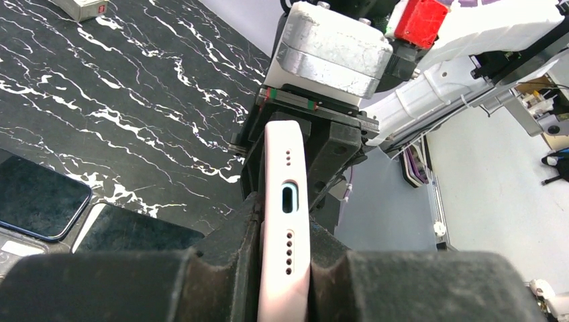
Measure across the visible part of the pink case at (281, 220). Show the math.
Real span: about 1.2 cm
Edge pixels: (264, 220), (309, 222)
Span in pixels = sqrt((309 - 264)^2 + (222 - 220)^2) = 45 px
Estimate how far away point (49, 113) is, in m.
0.36
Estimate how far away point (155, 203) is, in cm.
39.0
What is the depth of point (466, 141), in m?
2.90
